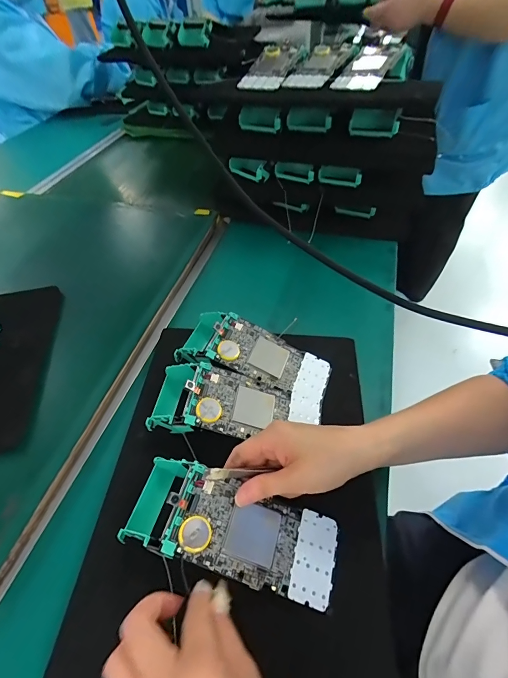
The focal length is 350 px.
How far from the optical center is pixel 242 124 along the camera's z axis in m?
0.568

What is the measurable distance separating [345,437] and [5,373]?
15.34 inches

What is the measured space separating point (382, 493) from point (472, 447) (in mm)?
100

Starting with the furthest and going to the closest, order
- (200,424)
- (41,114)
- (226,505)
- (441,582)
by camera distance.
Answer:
(41,114), (441,582), (200,424), (226,505)

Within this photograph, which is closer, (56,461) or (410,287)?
(56,461)

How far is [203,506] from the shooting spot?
0.282 meters

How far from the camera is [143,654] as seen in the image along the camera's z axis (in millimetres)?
205

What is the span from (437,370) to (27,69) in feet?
5.836

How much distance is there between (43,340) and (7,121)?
3.868 feet

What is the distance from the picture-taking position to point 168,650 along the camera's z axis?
210 mm

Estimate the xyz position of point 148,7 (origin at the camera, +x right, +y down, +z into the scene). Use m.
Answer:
(-0.486, -1.528, 1.613)

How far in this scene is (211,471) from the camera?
28.4 centimetres

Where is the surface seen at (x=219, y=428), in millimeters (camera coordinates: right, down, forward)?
(-32, 85, 330)

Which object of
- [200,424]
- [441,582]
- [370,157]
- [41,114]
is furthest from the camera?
[41,114]

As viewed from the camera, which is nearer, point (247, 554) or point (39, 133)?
point (247, 554)

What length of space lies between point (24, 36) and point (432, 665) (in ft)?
5.413

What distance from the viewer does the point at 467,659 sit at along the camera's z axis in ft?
0.969

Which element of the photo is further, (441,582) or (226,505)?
(441,582)

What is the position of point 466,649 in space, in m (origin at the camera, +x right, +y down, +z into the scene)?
(0.183, 0.267, 0.301)

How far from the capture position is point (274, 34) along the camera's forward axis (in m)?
1.280

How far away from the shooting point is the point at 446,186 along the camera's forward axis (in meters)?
1.100

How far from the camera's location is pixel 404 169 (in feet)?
1.684

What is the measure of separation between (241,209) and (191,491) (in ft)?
1.589
